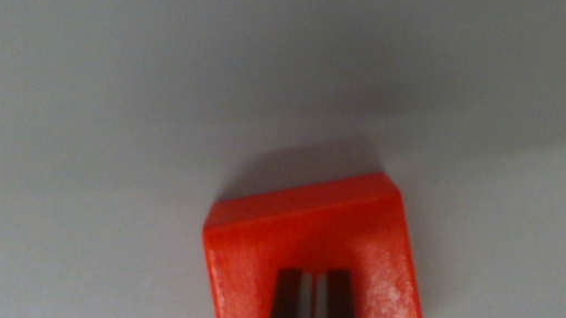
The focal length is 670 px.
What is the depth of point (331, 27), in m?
0.164
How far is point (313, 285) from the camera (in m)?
0.142
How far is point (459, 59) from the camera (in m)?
0.167
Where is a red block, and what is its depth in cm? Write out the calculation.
Location: (347, 224)
Endpoints: (209, 278), (409, 244)
Span in pixels = √((409 - 209)² + (278 - 244)²) = 203 px
Actual span ≈ 4.4 cm
Depth = focal length × actual span / span in pixels = 670 × 4.4 / 203 = 14.5 cm
